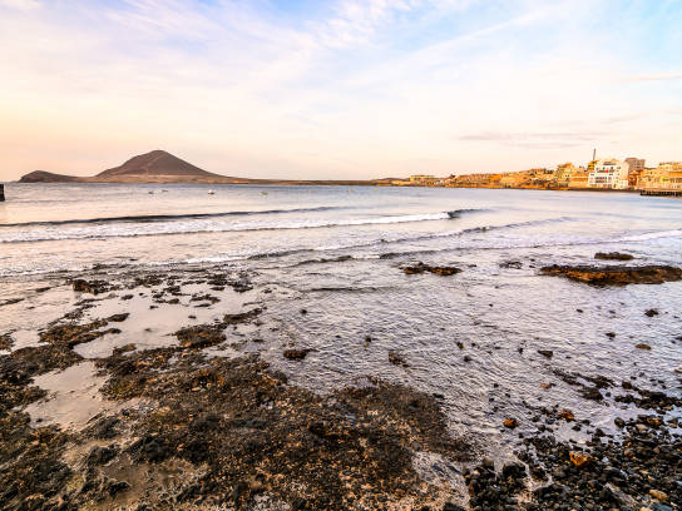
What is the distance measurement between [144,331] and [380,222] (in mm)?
29402

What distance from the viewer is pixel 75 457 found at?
4385mm

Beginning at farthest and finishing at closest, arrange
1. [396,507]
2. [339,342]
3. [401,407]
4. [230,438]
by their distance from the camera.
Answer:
[339,342] > [401,407] > [230,438] > [396,507]

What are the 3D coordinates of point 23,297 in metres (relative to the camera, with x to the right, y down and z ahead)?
(-9.73, 1.29, 10.44)

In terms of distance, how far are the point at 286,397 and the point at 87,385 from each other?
3.58 m

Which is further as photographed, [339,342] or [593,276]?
[593,276]

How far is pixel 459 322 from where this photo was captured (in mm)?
9715

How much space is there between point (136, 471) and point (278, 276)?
33.1 feet

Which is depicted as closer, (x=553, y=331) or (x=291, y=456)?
(x=291, y=456)

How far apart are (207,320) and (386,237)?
18000 millimetres

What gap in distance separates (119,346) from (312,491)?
5.86 meters

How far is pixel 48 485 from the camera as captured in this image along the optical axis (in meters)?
3.96

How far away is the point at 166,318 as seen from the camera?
930 cm

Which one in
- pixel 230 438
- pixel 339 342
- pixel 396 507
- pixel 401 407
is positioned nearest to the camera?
pixel 396 507

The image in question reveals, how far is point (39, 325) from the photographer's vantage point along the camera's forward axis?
854cm

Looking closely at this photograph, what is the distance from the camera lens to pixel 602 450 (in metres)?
4.87

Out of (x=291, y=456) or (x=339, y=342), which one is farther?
(x=339, y=342)

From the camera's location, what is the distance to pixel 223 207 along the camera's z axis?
161 ft

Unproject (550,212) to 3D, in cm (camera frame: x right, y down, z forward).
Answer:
(3102, -636, 5278)

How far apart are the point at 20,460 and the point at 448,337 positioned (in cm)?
802

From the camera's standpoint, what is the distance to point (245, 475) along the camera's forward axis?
422 cm

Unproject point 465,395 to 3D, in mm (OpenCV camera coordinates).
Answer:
(2186, 2461, 6221)

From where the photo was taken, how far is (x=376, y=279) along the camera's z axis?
14.0 meters
